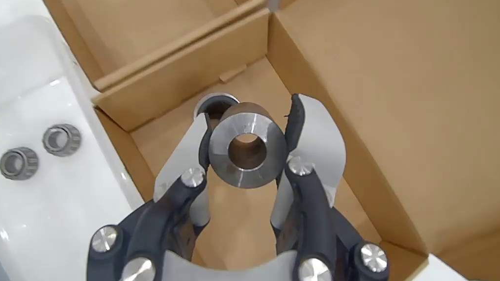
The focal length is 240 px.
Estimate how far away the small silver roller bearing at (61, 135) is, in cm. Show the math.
True size ≈ 3.7 cm
Opposite edges: (61, 124), (61, 156)
Size in the image = 156 − 124 = 32 px
Distance = focal length × true size / size in the image = 240 × 3.7 / 32 = 27.8 cm
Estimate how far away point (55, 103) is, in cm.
28.0
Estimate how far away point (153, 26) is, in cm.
30.5
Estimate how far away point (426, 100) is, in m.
0.213
